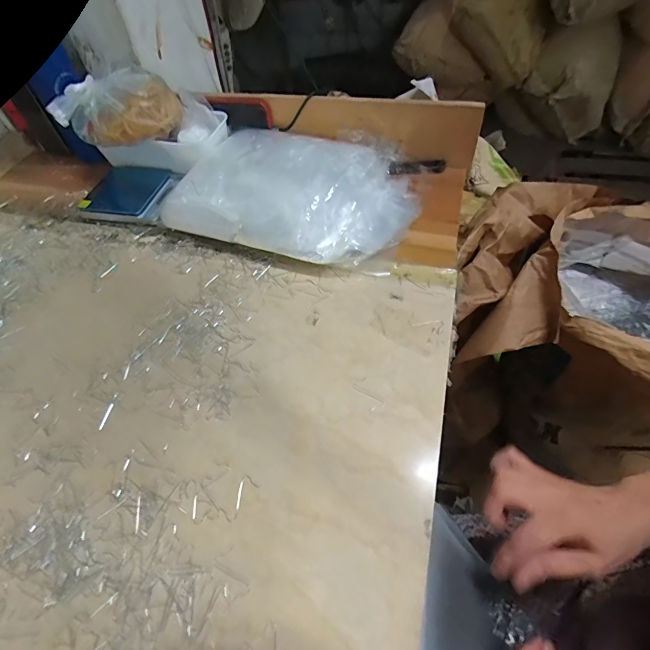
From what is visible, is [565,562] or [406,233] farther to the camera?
[406,233]

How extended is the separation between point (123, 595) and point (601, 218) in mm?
731

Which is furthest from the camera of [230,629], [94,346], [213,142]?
[213,142]

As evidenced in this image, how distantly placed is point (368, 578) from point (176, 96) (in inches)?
23.46

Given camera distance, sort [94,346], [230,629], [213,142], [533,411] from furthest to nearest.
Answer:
[533,411] > [213,142] > [94,346] > [230,629]

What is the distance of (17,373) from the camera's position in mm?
401

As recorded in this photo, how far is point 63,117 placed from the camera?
0.488 meters

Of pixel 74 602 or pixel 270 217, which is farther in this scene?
pixel 270 217

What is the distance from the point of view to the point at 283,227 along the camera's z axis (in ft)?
1.450

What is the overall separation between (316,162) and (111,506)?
423 millimetres

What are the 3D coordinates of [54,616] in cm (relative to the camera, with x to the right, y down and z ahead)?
(-19.4, 20.8, 27.5)

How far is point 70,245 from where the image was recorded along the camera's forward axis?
51.1 cm

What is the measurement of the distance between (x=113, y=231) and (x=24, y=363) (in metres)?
0.202

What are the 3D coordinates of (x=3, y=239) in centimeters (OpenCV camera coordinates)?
(-43.8, -11.6, 52.3)

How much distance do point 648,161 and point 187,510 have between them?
6.185 ft

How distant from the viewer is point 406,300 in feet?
1.373

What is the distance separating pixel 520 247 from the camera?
0.549m

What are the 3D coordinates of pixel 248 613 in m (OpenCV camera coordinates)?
(-0.053, 0.201, 0.267)

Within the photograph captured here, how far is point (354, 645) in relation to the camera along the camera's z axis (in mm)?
254

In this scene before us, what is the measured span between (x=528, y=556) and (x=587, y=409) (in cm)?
36.9

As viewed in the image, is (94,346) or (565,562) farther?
(94,346)

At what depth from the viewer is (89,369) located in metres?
0.397

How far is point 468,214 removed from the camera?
25.85 inches
